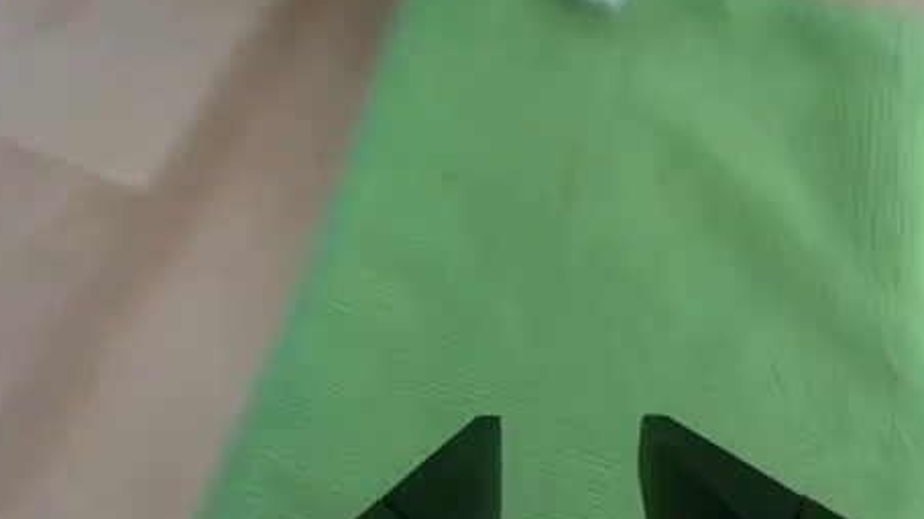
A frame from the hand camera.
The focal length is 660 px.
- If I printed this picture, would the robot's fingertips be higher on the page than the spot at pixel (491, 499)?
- Yes.
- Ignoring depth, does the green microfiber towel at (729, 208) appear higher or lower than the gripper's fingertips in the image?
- The green microfiber towel at (729, 208) is higher in the image.
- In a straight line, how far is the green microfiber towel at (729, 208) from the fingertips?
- 92 millimetres from the fingertips.
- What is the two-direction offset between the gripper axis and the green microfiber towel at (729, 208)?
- Move 44 millimetres to the right and 24 millimetres up.
